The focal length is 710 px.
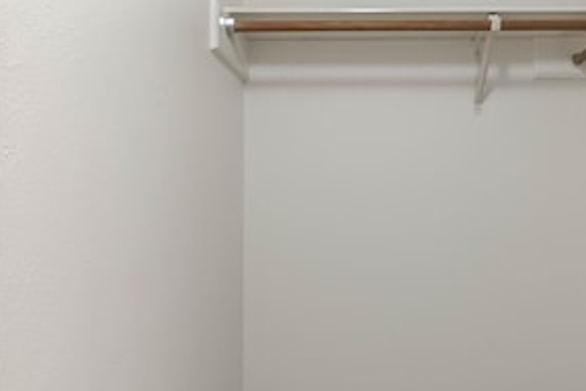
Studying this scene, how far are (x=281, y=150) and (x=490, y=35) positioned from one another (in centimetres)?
84

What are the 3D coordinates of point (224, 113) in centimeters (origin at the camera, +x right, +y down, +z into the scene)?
(-22, -26, 229)

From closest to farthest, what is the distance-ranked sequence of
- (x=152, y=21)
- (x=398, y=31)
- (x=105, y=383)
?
1. (x=105, y=383)
2. (x=152, y=21)
3. (x=398, y=31)

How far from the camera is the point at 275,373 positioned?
2.63m

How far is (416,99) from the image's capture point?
261cm

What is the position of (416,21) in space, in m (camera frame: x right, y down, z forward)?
(0.40, -0.56, 2.30)

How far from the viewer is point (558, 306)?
2564mm

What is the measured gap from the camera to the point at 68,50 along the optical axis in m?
1.07

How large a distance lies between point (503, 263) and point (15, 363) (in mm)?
2018

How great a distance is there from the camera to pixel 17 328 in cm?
91

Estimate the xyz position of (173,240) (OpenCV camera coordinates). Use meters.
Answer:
(-0.28, 0.11, 1.66)

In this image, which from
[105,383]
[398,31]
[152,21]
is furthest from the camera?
[398,31]

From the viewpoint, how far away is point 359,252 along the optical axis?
8.58 feet

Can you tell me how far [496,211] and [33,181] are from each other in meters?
1.96

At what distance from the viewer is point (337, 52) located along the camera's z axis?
2627mm

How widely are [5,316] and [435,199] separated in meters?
1.93

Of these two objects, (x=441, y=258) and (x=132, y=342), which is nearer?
(x=132, y=342)

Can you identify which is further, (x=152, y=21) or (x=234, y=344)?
(x=234, y=344)

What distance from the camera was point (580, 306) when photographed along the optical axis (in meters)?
2.56

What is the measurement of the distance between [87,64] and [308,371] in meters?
1.75

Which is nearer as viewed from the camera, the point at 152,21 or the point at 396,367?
the point at 152,21

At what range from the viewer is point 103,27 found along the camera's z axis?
122cm

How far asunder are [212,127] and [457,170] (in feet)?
3.22
